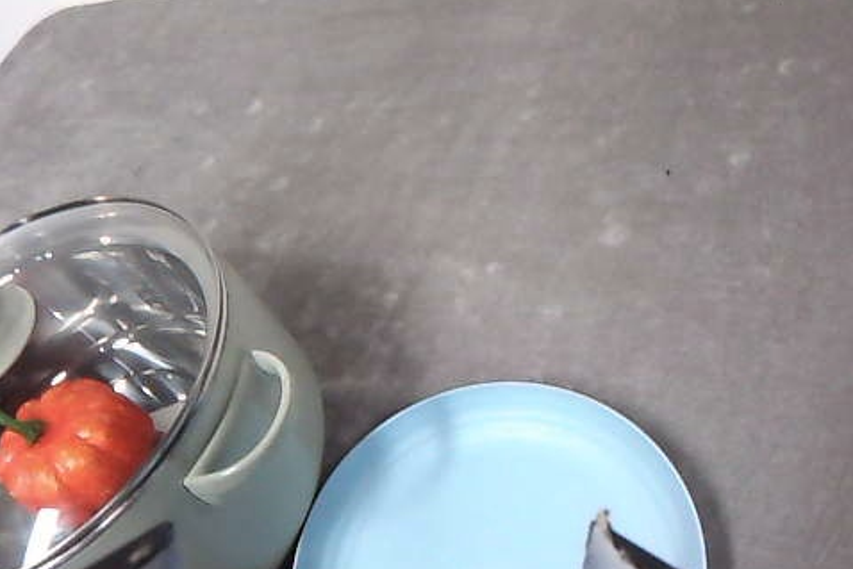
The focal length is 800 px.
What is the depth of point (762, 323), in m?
0.424
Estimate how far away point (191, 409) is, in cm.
34.7
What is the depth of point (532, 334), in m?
0.473
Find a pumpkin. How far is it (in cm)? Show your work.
Position in the image: (72, 446)
Edges: (19, 504), (119, 395)
Size in the image = sqrt((119 - 19)^2 + (504 - 395)^2) = 148 px
Physical size: about 7.3 cm
Depth = focal length * physical size / size in the image = 800 * 7.3 / 148 = 39.5 cm
